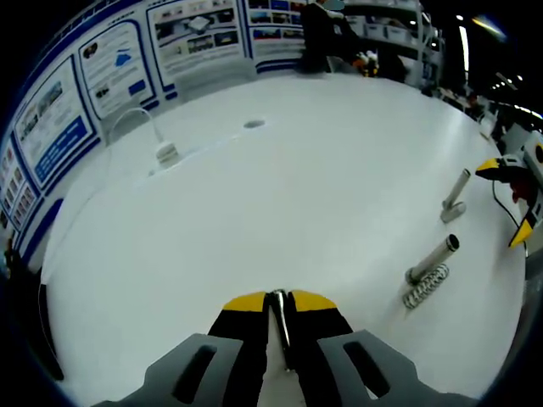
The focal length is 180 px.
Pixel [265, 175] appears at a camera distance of 0.21 metres.
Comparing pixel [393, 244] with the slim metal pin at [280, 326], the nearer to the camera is the slim metal pin at [280, 326].
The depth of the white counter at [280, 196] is 0.19 metres.
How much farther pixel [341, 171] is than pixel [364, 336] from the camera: 0.15 metres.
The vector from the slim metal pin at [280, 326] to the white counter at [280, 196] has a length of 0.12 metres.
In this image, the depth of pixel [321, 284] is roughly 0.12 metres.
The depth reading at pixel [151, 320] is 0.11 metres.
